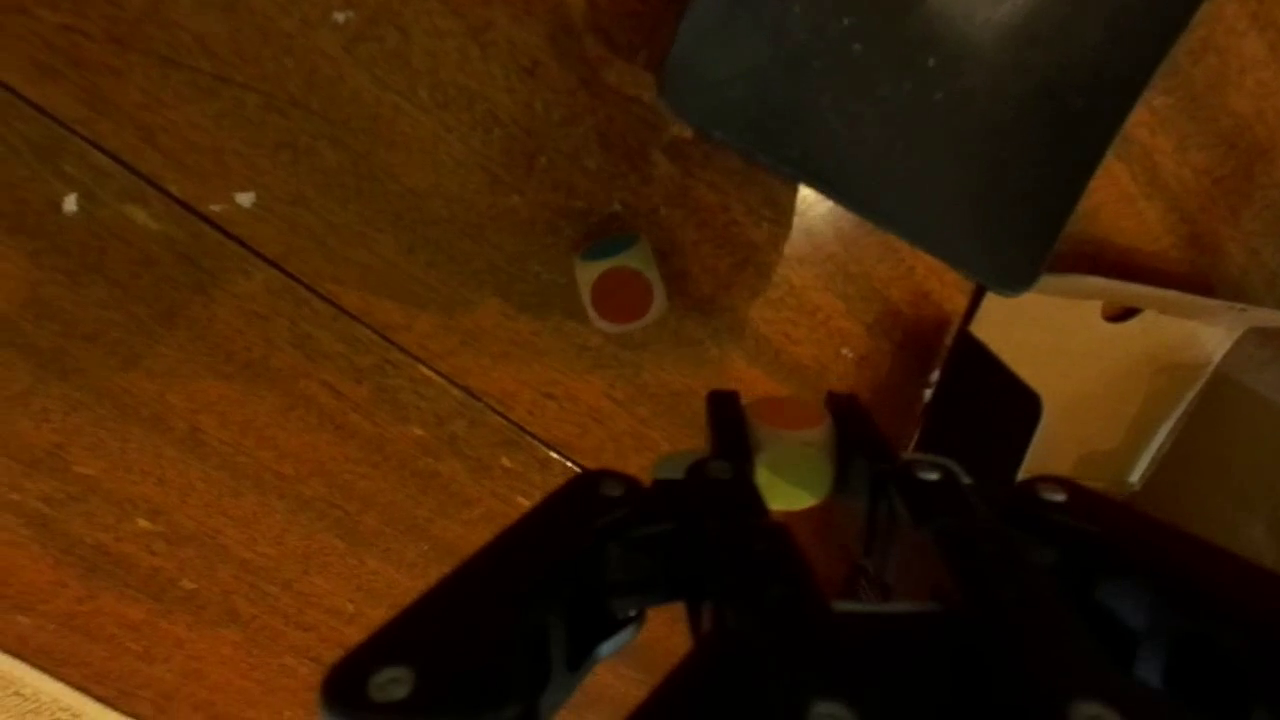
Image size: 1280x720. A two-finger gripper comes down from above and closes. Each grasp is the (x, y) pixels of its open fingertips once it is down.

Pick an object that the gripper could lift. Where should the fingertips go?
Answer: [[543, 294], [695, 242]]

